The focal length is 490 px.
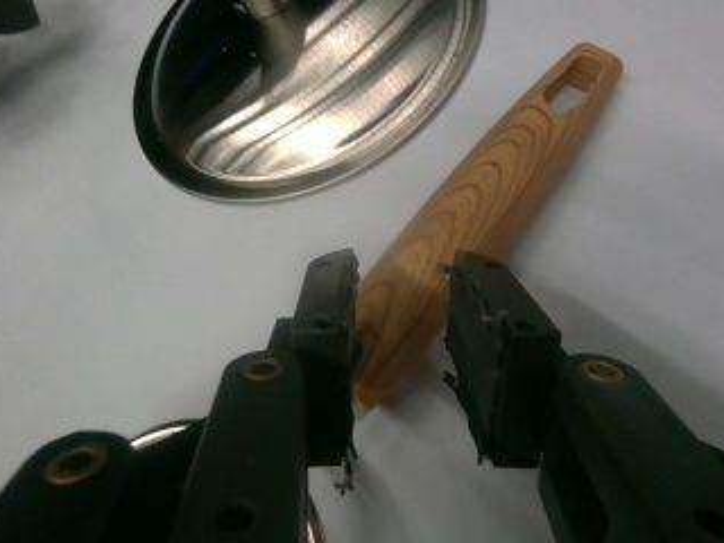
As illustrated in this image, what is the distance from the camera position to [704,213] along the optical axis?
126mm

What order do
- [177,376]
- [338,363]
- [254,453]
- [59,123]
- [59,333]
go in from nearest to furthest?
[254,453]
[338,363]
[177,376]
[59,333]
[59,123]

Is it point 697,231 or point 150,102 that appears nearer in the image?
point 697,231

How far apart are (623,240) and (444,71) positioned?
0.079m

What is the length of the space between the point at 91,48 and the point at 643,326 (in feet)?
0.867

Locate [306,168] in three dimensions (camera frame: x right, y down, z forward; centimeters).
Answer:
(-1.9, -3.5, 16.7)

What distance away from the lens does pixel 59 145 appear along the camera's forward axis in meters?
0.217

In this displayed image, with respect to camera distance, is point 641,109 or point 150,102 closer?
point 641,109

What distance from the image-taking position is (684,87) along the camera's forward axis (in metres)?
0.140

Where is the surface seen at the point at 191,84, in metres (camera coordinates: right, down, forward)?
(-0.070, -0.076, 0.199)

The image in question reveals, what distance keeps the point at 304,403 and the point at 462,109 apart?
0.407 feet

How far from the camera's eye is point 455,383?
5.07 inches

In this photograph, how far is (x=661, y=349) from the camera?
118mm

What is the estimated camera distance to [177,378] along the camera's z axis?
0.509ft

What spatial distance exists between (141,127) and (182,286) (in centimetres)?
7.8

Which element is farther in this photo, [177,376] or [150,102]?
[150,102]

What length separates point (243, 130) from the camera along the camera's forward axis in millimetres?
181

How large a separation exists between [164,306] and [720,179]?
16.9 cm

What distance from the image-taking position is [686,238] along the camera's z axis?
125 mm

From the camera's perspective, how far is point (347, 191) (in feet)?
0.530

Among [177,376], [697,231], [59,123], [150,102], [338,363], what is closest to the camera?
[338,363]

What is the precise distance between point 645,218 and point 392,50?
0.100 metres

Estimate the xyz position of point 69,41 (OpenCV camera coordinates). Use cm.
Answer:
(-15.0, -11.7, 24.7)
